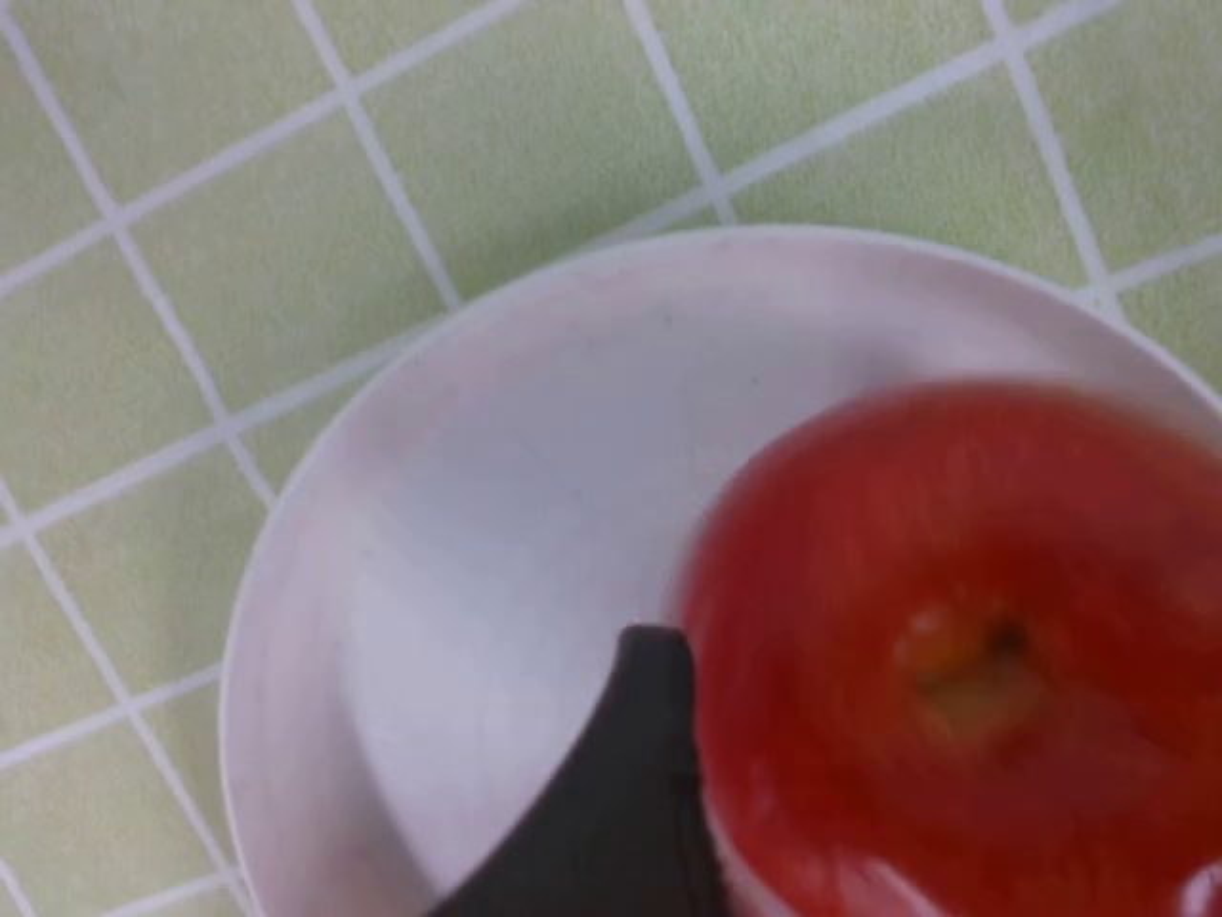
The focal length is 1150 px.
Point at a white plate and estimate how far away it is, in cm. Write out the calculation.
Pixel: (493, 511)
Opposite edges: (223, 740), (1013, 272)
Span in the image = sqrt((1013 - 223)**2 + (740 - 272)**2) = 918 px
True span ~ 15.3 cm
Depth = focal length * true span / span in the image = 1150 * 15.3 / 918 = 19.2 cm
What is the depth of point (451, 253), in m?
0.198
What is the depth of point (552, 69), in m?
0.188
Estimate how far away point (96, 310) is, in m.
0.212
